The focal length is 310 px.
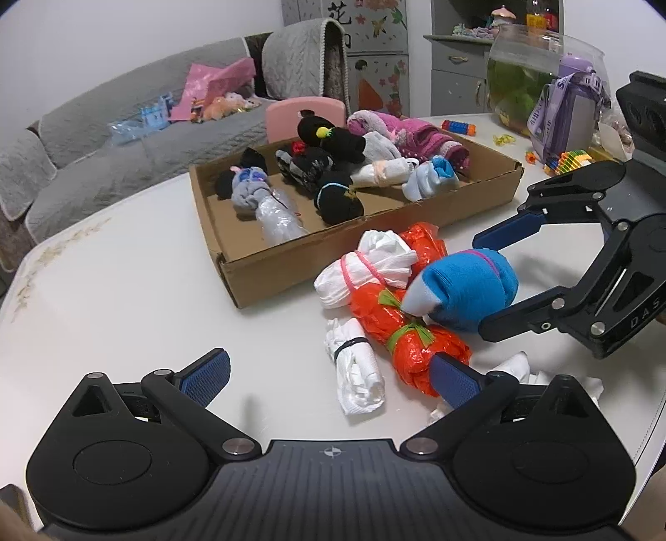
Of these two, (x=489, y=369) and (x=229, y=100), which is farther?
(x=229, y=100)

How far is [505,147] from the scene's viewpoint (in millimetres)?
455

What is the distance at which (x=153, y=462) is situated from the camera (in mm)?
46

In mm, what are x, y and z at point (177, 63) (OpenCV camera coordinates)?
(-750, -1061, 1086)

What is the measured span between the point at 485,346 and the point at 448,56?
145.3cm

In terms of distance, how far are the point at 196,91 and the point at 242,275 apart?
4.612ft

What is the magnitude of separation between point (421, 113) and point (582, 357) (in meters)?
1.596

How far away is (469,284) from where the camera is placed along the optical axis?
0.159m

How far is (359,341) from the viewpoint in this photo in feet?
0.568

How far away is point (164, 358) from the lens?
7.77 inches

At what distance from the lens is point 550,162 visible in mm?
361

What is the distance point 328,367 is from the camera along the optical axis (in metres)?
0.187

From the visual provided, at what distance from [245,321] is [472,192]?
0.734ft

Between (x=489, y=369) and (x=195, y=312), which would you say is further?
(x=195, y=312)

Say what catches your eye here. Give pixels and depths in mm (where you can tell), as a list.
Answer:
- orange bundles (400,329): 168 mm
- cardboard tray (291,266): 216 mm
- purple bottle (570,112): 315 mm
- black band (350,343)
- white bench (125,291): 254 mm
- white roll (383,173): 305 mm

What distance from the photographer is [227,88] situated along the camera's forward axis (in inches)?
42.45

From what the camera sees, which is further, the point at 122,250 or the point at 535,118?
the point at 535,118

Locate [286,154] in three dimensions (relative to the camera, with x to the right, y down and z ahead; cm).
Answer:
(-5.4, -15.2, 34.3)
